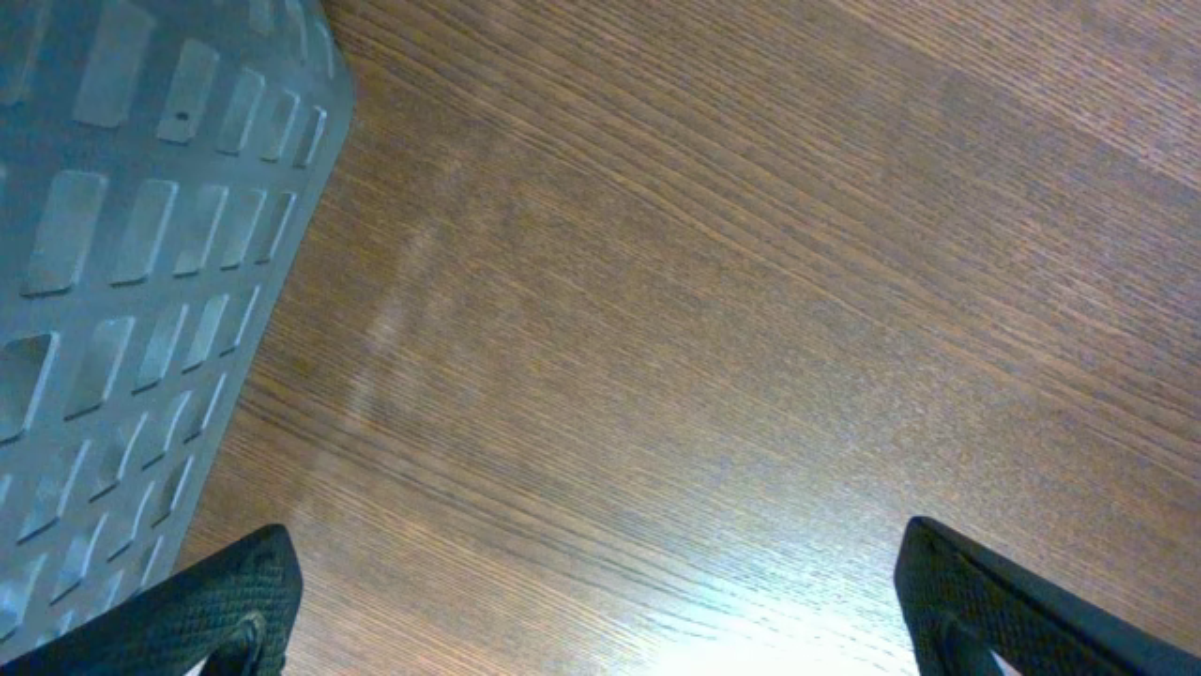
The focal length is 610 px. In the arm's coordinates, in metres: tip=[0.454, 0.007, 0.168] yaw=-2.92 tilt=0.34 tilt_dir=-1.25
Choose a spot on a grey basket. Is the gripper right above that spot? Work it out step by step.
Grey basket: at (177, 100)
Where the gripper would land: (614, 369)
Gap right in the picture ≈ -0.097 m
Gap up in the picture ≈ 0.081 m
Picture right, in the arm's axes = (cos(yaw), sin(yaw)) = (cos(-2.92), sin(-2.92)) = (-0.976, -0.220)
Picture up, in the arm's axes = (-sin(yaw), cos(yaw)) = (0.220, -0.976)
Move = gap right × picture right + gap up × picture up = -0.097 × (-0.976, -0.220) + 0.081 × (0.220, -0.976) = (0.112, -0.058) m
Target = tip + move = (0.454, 0.007) + (0.112, -0.058) = (0.566, -0.051) m
Length of the move = √(0.112² + (-0.058)²) = 0.126 m
Lined up (within 0.02 m)? 0.126 ≥ 0.02, so no
